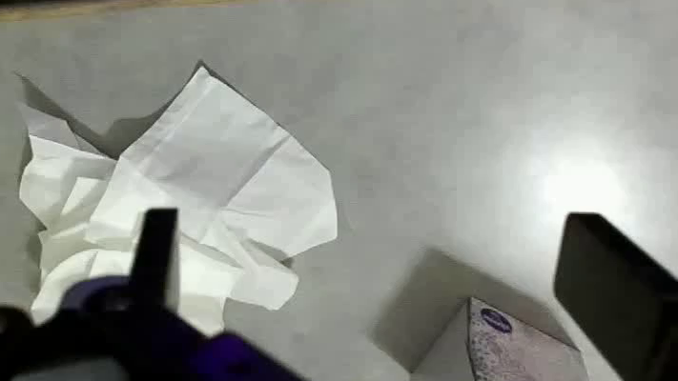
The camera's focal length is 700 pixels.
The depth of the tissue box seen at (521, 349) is 25 inches.
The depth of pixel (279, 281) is 27 inches.
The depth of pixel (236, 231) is 25 inches.
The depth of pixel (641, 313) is 5 inches.
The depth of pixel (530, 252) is 26 inches.
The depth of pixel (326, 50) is 23 inches.
